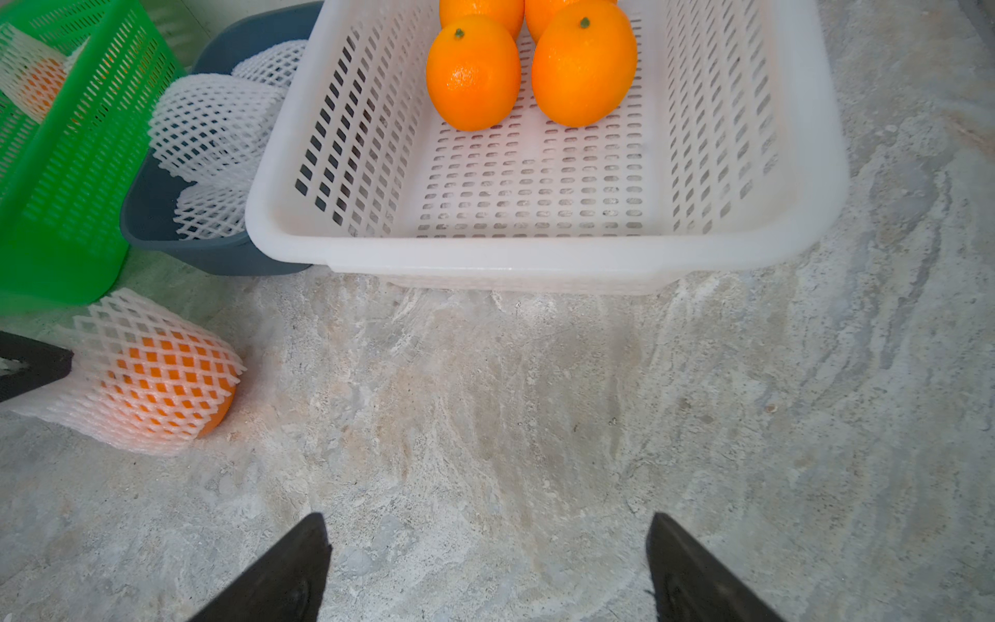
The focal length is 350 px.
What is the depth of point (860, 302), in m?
0.206
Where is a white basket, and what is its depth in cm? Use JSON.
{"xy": [537, 257], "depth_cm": 14.7}
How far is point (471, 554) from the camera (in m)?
0.207
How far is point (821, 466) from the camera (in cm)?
18.5
